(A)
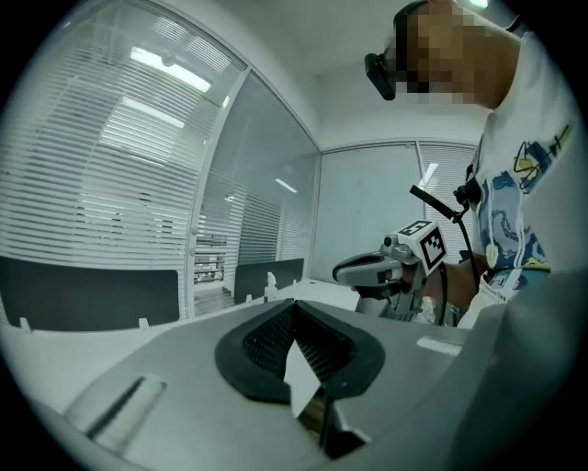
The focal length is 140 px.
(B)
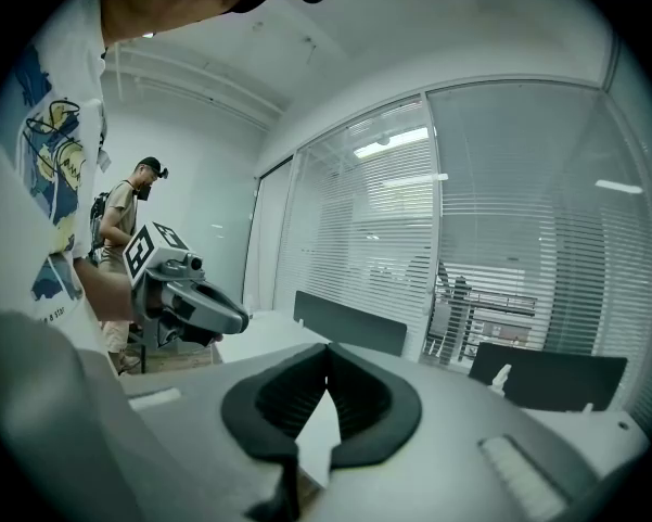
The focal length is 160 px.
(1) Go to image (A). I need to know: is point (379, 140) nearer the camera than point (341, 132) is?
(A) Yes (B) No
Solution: (A) Yes
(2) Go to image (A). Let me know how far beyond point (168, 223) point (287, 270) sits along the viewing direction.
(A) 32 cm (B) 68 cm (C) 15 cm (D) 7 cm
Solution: (B) 68 cm
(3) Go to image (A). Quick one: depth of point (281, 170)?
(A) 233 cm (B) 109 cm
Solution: (B) 109 cm
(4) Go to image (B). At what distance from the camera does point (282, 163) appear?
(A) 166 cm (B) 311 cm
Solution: (A) 166 cm
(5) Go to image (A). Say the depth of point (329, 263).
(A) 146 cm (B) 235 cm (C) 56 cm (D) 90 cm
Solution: (A) 146 cm
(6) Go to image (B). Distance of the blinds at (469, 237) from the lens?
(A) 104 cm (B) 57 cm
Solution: (B) 57 cm
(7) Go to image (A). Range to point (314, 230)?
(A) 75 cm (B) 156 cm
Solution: (B) 156 cm
